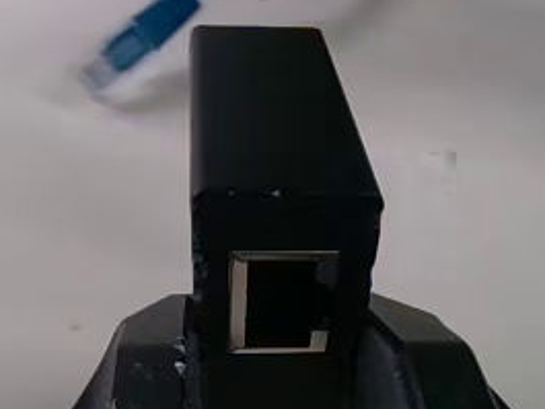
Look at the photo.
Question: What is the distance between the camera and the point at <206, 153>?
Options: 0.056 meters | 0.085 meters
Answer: 0.085 meters

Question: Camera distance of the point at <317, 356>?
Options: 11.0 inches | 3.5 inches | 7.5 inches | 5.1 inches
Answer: 3.5 inches

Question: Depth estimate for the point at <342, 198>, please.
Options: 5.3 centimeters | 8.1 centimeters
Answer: 8.1 centimeters

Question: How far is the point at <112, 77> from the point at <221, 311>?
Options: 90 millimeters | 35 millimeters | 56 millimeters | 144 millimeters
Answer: 144 millimeters

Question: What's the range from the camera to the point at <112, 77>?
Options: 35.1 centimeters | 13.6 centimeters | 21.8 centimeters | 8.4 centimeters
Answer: 21.8 centimeters

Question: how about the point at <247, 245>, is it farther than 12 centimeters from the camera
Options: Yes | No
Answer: No

